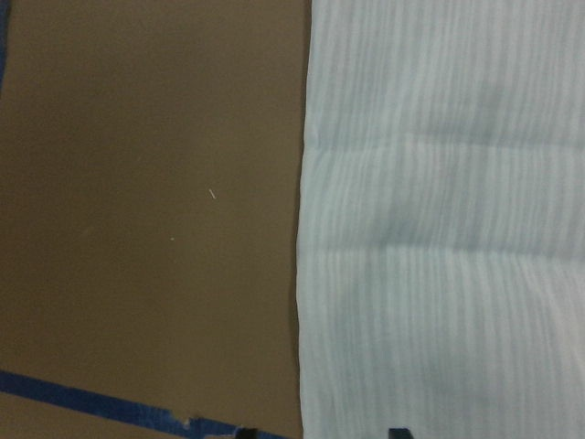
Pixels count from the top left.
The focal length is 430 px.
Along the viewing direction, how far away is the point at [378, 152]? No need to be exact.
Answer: The point at [378, 152] appears at a camera distance of 0.17 m.
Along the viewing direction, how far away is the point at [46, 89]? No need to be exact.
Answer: The point at [46, 89] appears at a camera distance of 0.21 m.
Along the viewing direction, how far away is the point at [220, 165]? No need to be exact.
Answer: The point at [220, 165] appears at a camera distance of 0.19 m.
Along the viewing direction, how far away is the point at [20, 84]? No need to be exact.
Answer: The point at [20, 84] appears at a camera distance of 0.21 m.
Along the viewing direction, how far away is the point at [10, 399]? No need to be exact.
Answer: The point at [10, 399] appears at a camera distance of 0.20 m.
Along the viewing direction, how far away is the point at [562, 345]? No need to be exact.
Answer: The point at [562, 345] appears at a camera distance of 0.15 m.
